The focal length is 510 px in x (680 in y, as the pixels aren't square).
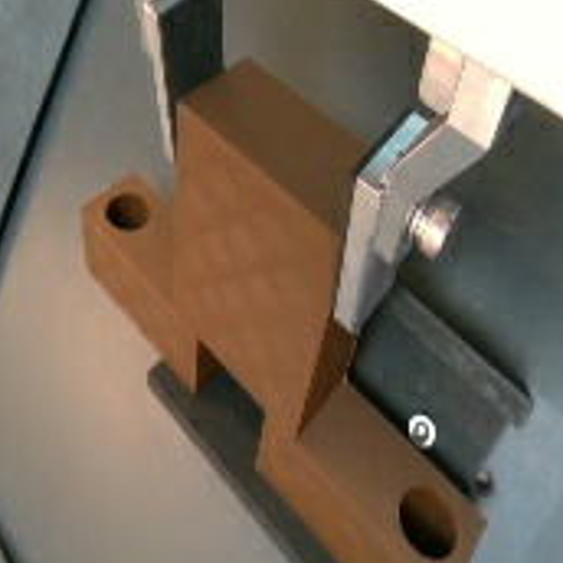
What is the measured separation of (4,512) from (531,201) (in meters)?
0.311

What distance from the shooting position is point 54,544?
11.09 inches

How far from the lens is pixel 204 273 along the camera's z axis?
16.1 cm

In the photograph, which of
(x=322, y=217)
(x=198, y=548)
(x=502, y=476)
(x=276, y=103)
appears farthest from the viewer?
(x=198, y=548)

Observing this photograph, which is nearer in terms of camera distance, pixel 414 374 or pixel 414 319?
pixel 414 319

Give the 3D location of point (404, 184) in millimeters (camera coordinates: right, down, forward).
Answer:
(23, -13, 97)

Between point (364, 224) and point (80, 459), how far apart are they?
230 mm

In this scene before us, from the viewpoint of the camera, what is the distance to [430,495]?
0.168m

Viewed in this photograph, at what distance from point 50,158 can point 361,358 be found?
0.667 ft

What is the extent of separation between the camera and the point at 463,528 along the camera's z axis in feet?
0.525

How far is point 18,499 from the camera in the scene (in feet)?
0.966

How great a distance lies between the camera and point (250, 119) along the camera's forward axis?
139 millimetres

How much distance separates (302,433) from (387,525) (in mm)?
34

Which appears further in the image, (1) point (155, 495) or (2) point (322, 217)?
(1) point (155, 495)

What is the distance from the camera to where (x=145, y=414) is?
0.853ft

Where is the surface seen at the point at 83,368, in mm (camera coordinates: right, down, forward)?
(-111, 37, 278)

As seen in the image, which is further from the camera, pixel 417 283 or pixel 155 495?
pixel 155 495

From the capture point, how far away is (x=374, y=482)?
16.4 cm

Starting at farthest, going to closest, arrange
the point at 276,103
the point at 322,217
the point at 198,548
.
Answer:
the point at 198,548 → the point at 276,103 → the point at 322,217

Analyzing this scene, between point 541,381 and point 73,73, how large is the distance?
0.263m

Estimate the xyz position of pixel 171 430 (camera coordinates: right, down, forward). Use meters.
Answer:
(-0.056, 0.057, 0.253)

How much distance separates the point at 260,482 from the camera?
197 millimetres

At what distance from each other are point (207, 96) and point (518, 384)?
12.4 cm
